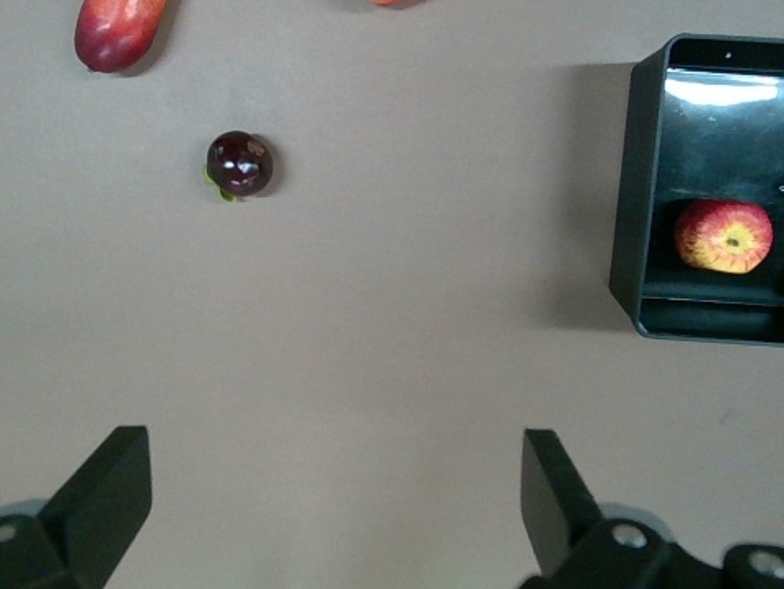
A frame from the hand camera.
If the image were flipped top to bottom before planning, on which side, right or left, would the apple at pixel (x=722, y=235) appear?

right

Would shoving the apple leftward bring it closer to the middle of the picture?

yes

